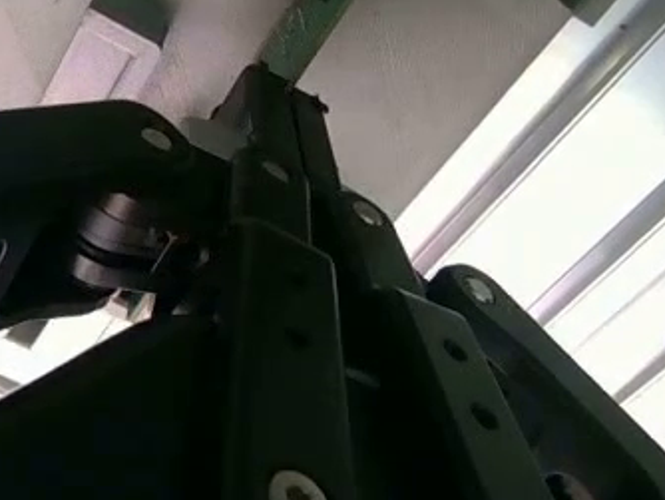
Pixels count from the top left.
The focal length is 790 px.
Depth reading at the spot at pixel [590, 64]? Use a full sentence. The camera depth at the spot at pixel [590, 64] is 0.188 m.
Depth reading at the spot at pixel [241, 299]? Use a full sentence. The camera depth at the spot at pixel [241, 299] is 0.088 m.
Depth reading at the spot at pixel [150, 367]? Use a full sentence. The camera depth at the spot at pixel [150, 367] is 0.082 m.
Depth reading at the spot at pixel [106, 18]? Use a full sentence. The camera depth at the spot at pixel [106, 18] is 0.152 m.
